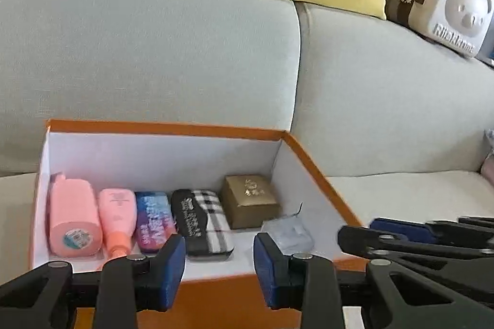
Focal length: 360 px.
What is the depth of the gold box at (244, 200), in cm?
45.3
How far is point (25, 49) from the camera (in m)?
0.41
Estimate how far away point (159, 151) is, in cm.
41.2
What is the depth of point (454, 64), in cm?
69.6
